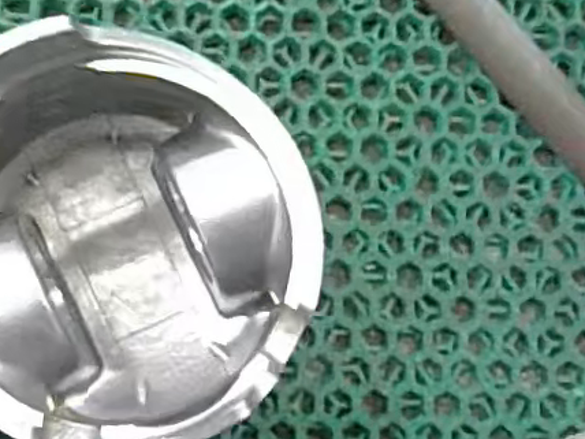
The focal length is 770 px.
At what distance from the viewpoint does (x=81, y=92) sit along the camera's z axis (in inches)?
7.59

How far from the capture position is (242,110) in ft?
0.589

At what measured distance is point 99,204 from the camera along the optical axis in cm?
21.8

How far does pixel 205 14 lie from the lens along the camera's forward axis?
0.847ft

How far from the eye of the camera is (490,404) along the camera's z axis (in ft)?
0.824

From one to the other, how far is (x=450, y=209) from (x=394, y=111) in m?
0.038

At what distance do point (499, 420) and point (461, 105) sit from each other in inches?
4.15

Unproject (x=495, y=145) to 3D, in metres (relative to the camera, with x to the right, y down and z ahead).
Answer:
(0.068, -0.024, 0.265)

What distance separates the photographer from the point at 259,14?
26.1cm

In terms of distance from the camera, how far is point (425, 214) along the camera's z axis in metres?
0.259

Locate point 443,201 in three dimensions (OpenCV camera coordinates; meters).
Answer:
(0.050, -0.005, 0.262)

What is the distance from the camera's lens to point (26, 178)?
21.2 cm

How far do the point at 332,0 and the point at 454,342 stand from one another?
12.2 centimetres

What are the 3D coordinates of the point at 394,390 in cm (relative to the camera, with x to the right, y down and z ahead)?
(3.3, 5.6, 24.6)

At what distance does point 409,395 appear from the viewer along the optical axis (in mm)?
249

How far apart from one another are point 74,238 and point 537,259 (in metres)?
0.153

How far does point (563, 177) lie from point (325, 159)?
83 millimetres

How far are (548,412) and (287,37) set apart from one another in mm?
151
